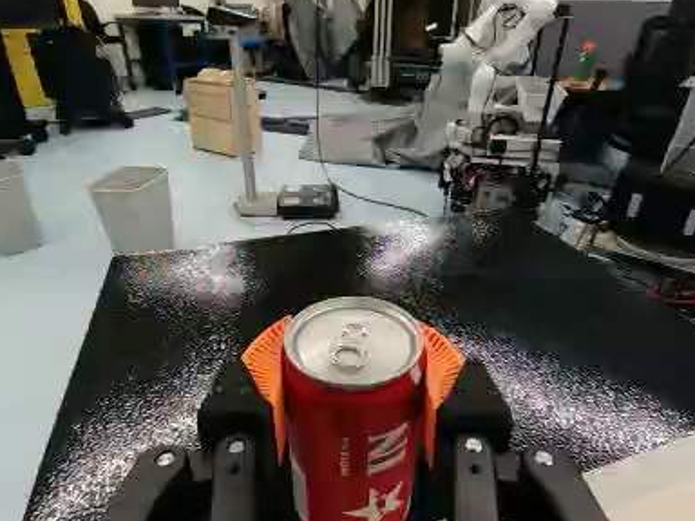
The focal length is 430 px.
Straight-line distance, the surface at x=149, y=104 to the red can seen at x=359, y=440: 638 cm.
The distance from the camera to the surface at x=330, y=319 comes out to 18 cm.
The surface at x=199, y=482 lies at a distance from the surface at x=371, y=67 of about 595 cm.
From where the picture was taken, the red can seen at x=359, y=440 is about 16 cm away.
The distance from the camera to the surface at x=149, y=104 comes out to 563 cm.
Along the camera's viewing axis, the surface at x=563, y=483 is 11 cm out.
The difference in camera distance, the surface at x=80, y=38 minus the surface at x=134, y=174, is 195 cm.
